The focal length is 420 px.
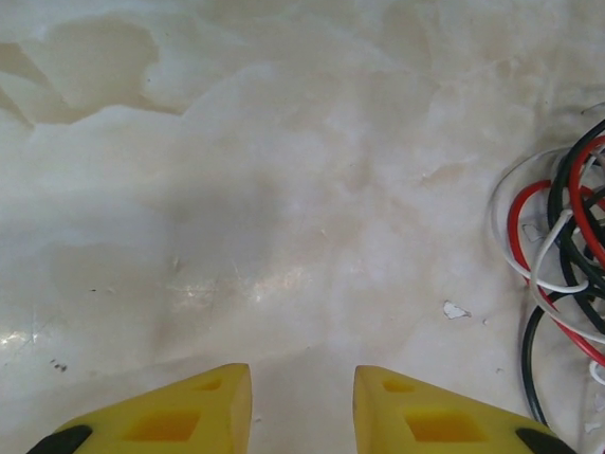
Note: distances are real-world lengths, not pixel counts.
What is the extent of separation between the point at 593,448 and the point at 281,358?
13.4 cm

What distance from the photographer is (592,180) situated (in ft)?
0.592

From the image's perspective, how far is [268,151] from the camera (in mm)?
119

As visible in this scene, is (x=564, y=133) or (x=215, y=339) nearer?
(x=215, y=339)

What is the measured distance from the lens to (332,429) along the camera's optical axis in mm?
113

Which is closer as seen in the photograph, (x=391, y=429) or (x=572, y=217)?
(x=391, y=429)

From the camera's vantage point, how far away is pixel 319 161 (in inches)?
4.94

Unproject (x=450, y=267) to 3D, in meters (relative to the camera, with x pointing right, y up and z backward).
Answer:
(0.050, -0.014, -0.140)

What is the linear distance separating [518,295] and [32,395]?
0.152m

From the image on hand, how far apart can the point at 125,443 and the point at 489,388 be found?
122 millimetres

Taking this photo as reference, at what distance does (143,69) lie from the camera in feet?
0.353

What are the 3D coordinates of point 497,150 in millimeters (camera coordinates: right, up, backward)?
(75, 29, -159)

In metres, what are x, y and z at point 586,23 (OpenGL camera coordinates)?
(0.137, 0.098, -0.200)

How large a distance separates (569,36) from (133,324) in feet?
0.721

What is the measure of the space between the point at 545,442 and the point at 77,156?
0.354 ft

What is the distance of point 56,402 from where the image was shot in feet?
0.288

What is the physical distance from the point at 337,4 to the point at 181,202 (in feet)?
0.281

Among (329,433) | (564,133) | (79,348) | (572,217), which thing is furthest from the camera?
(564,133)

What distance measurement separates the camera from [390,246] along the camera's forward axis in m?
0.131

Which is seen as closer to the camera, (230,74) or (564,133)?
(230,74)

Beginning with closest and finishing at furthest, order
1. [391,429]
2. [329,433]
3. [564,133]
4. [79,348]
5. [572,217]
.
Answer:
[391,429] < [79,348] < [329,433] < [572,217] < [564,133]

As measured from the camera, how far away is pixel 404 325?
129 millimetres

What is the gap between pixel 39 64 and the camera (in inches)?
3.83
